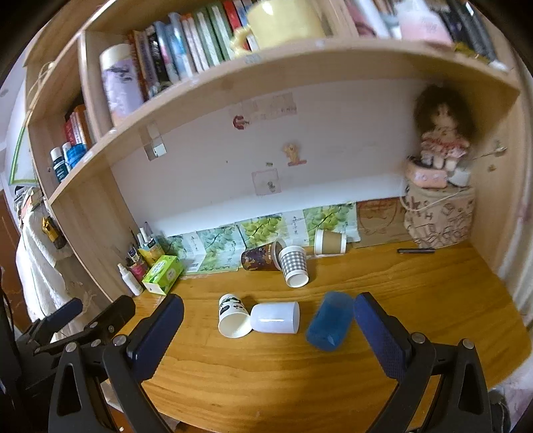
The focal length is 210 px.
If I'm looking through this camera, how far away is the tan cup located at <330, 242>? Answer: 19.8 in
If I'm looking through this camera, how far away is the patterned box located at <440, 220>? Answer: 14.6 in
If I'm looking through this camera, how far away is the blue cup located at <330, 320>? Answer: 12.4 in
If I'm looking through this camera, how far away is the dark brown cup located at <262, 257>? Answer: 19.9 in
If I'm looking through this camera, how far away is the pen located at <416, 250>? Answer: 16.8 in
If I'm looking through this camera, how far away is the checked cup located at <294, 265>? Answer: 18.0 in
